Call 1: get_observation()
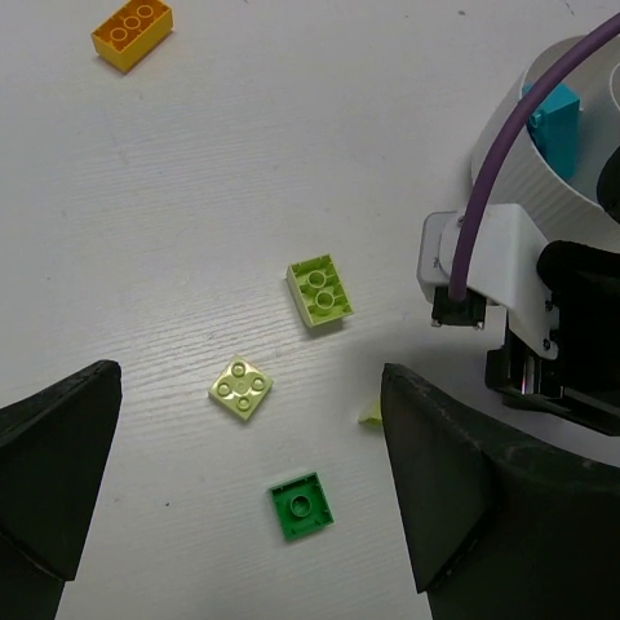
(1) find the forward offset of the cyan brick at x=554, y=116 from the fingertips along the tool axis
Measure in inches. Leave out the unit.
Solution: 7.9
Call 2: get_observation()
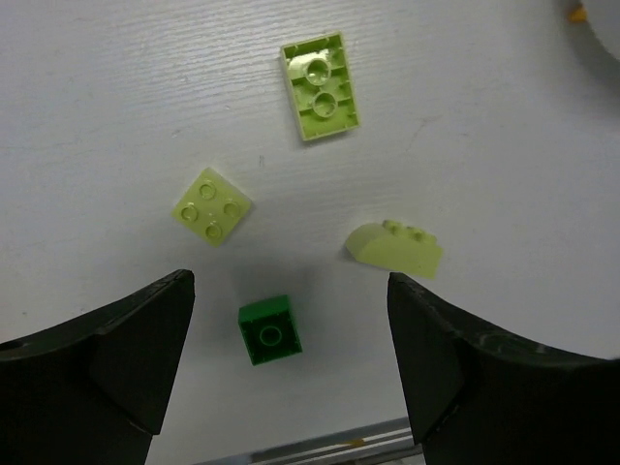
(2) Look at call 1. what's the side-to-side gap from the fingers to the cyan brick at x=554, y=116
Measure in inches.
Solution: 6.9 to the right
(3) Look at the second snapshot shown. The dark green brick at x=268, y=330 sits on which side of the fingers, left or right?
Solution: left
